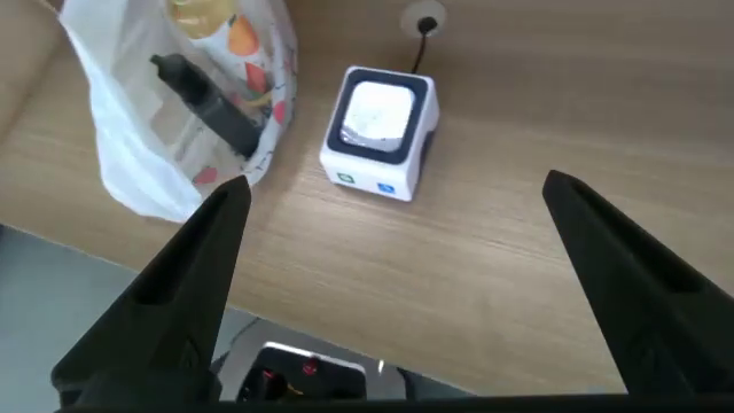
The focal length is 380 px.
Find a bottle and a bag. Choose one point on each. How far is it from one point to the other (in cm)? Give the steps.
Bottle: at (185, 78), depth ≈ 36.6 cm
Bag: at (166, 160), depth ≈ 37.9 cm
Offset across the image ≈ 8.2 cm
Depth offset = 37.9 − 36.6 = 1.3 cm
Straight-line distance = √(offset across the image² + depth offset²) = √(8.2² + 1.3²) = 8.3 cm
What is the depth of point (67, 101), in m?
0.535
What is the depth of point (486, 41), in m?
0.431
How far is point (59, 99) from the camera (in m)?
0.540
